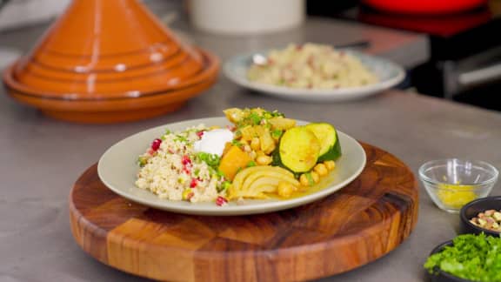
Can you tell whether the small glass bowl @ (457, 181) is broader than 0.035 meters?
yes

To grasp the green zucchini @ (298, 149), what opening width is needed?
about 0.04 meters

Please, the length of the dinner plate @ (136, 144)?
about 0.25 meters

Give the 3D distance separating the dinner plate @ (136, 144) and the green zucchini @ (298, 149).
about 0.19 meters

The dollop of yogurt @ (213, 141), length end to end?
about 0.04 meters

